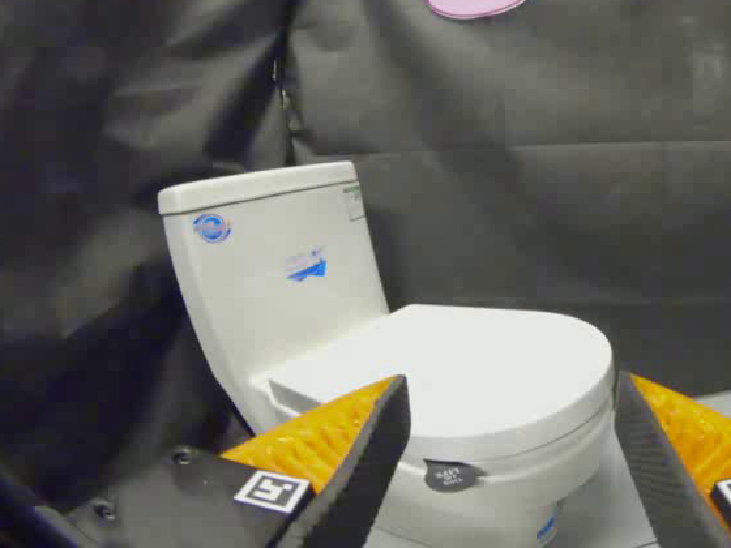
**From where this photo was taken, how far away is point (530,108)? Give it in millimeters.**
663 millimeters

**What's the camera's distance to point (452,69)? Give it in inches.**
27.9 inches

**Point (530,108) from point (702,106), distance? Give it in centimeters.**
32.2 centimeters

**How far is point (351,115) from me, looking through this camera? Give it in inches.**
33.0 inches

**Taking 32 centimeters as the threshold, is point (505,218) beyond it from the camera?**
yes

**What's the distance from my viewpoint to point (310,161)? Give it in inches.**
35.3 inches

